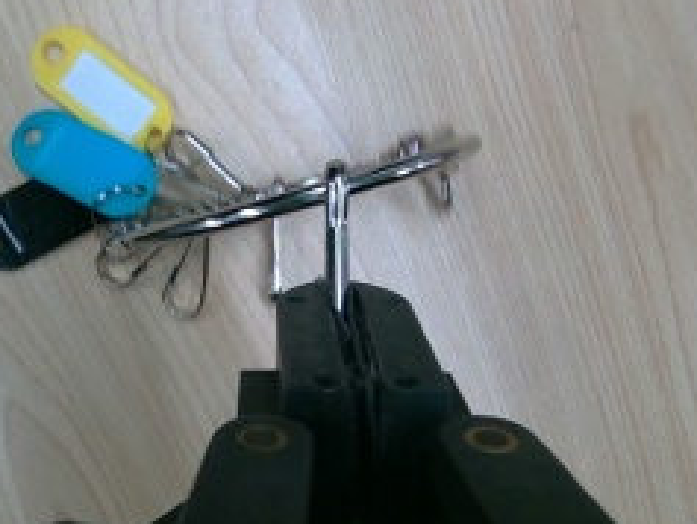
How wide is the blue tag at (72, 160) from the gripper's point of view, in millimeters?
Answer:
20
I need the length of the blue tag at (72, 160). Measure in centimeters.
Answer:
4.3
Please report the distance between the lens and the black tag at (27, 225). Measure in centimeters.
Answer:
19.1
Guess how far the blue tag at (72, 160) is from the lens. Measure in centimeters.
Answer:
18.4
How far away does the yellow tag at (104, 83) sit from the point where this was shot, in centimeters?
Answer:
18.8
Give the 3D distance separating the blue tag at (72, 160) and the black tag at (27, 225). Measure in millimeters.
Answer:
25
